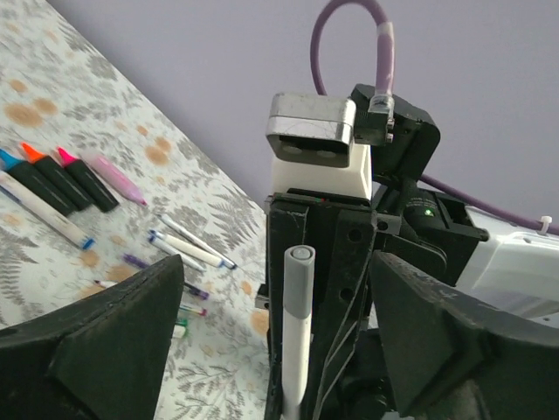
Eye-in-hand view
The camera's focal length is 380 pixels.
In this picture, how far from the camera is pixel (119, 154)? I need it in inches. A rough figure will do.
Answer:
21 inches
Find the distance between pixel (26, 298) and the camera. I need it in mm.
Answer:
335 millimetres
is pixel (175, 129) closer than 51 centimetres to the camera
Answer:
nope
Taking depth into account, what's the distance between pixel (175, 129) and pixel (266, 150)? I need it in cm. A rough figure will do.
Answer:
17 centimetres
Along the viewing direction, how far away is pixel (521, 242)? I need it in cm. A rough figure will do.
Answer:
30 centimetres
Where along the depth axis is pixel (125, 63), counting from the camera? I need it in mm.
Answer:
681 millimetres
